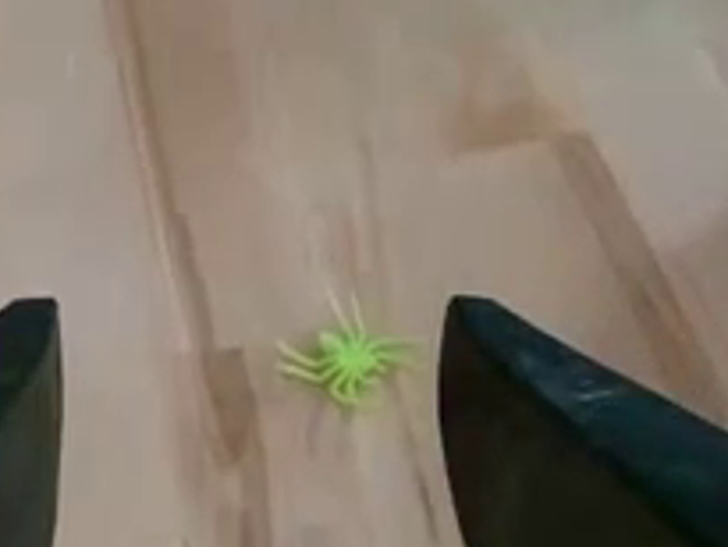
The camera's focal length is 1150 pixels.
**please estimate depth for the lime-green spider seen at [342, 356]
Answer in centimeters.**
Around 29.3 centimeters.

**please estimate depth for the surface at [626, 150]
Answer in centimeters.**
Around 33.2 centimeters.

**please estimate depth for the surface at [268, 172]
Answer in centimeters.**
Around 32.7 centimeters.

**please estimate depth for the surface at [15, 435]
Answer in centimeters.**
Around 8.0 centimeters.

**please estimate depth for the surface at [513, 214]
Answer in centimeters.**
Around 31.9 centimeters.

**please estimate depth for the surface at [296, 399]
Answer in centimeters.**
Around 28.6 centimeters.

